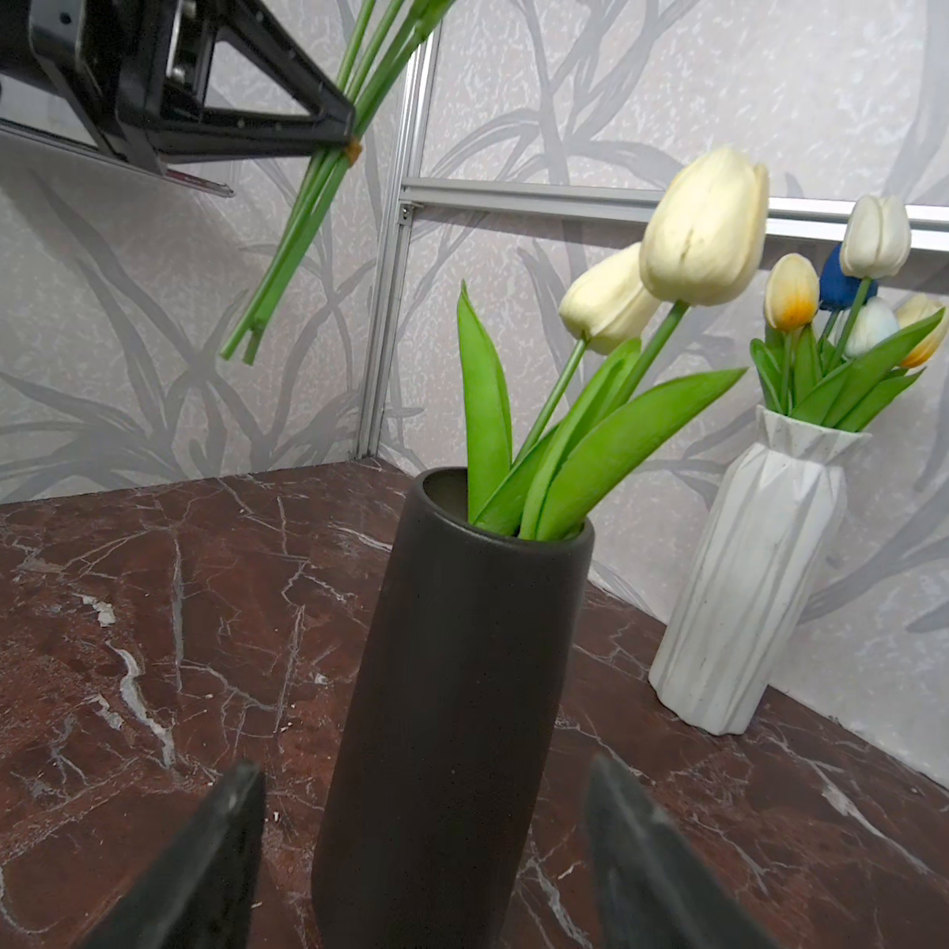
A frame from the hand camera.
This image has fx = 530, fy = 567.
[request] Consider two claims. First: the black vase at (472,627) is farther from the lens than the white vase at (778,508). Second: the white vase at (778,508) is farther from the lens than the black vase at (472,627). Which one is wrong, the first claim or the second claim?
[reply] the first claim
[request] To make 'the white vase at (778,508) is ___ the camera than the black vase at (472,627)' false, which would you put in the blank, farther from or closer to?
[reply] closer to
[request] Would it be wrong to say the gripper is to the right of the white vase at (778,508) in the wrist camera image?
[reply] yes
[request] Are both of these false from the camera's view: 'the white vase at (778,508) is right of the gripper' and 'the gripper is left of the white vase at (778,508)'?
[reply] no
